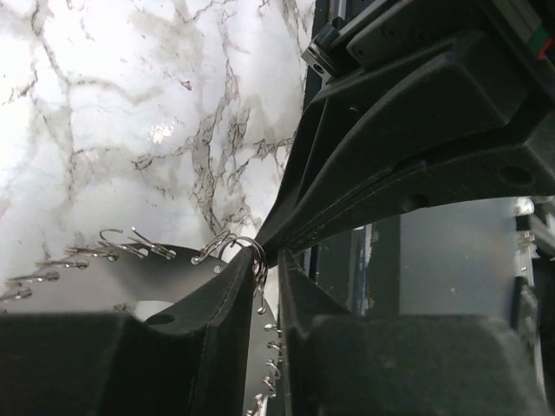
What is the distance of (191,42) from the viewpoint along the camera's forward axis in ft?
0.82

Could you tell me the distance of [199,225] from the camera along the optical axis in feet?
0.76

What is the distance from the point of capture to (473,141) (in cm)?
9.2

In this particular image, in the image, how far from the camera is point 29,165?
0.571ft

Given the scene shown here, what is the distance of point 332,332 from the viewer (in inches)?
1.30

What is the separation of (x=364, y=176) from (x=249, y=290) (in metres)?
0.06

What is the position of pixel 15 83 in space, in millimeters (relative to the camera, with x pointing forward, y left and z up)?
(176, 139, 67)

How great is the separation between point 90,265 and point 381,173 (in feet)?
0.52

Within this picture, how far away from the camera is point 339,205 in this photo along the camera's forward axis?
0.13m

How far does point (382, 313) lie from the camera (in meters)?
0.34

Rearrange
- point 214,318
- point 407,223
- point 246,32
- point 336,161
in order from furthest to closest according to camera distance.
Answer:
point 407,223 → point 246,32 → point 336,161 → point 214,318

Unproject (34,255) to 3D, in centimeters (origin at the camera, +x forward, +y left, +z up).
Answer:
(16.9, 12.4, -2.2)

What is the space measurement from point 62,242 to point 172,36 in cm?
15.8

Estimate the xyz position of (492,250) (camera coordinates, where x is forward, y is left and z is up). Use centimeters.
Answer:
(55.0, -34.7, -6.2)

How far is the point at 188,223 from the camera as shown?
0.23m

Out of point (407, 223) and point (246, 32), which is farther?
point (407, 223)

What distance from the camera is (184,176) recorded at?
229mm

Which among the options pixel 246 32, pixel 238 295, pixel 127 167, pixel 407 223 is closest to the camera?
pixel 238 295

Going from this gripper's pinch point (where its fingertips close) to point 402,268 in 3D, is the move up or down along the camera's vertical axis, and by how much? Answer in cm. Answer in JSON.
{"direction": "down", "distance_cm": 4.3}

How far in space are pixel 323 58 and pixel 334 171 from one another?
2.36 inches

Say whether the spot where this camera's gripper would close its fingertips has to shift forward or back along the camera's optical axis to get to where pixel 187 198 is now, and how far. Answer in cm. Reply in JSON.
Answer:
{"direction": "forward", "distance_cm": 7.9}

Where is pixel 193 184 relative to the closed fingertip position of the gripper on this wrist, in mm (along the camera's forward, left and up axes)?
(83, 52, 38)

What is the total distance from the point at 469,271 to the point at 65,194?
0.50m

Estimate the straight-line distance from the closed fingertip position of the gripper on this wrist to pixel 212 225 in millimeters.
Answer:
97

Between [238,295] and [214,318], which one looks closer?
[214,318]

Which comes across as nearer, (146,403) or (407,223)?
(146,403)

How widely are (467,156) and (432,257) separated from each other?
362 mm
